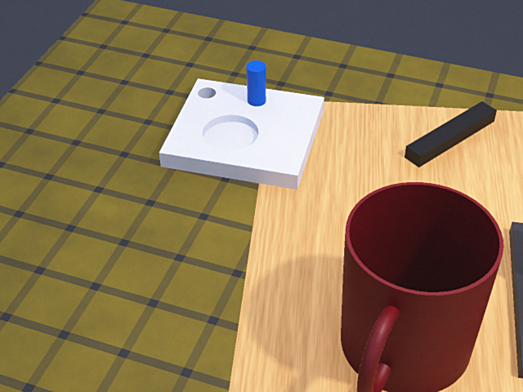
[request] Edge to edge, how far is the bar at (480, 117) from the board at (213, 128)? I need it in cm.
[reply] 8.0 centimeters
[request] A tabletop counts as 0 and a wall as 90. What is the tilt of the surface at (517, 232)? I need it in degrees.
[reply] 1 degree
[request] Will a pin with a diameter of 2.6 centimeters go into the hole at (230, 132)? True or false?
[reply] true
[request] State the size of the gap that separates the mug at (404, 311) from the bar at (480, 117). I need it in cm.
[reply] 13.8 centimeters
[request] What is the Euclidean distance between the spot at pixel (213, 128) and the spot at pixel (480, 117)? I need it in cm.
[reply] 23.5 centimeters
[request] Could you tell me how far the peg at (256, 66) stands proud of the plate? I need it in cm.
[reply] 3.8 centimeters
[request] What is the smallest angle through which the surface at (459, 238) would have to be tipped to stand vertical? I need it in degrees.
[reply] 1 degree
